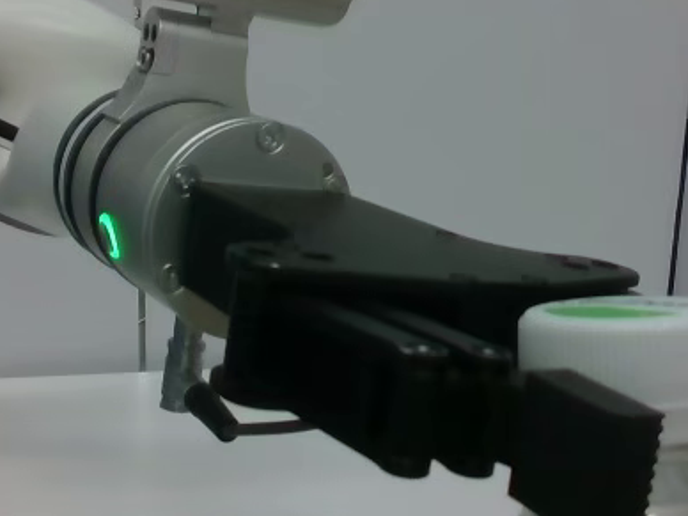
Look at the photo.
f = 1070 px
Query: Given 100cm, is the spot at pixel x=179, y=486 nearer the camera than that?
Result: yes
Query: Given 40cm, is the spot at pixel x=75, y=488 nearer the camera than that?
Result: no
Query: Given 61cm, is the spot at pixel x=664, y=238 nearer the camera than that?
Result: no
Query: Given 150cm, is the spot at pixel x=619, y=128 nearer the camera than that?
Result: yes
Query: Given 90cm, is the spot at pixel x=327, y=467 nearer the camera than that?
Result: yes
Query: Given 150cm, is the spot at pixel x=357, y=48 nearer the camera than that?
Result: yes
Query: camera to the spot at pixel x=389, y=502 distance pls
(Unit: centimeters)
Result: 59.6
